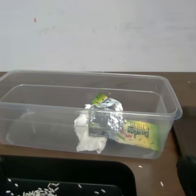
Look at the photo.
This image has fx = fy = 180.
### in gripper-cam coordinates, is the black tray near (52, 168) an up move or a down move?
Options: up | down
down

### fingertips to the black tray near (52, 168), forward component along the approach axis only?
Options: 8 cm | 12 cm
12 cm

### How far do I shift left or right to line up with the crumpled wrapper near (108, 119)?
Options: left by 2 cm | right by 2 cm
right by 2 cm

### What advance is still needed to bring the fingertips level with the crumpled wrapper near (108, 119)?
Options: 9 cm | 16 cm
16 cm

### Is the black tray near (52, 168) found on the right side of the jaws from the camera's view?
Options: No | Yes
No

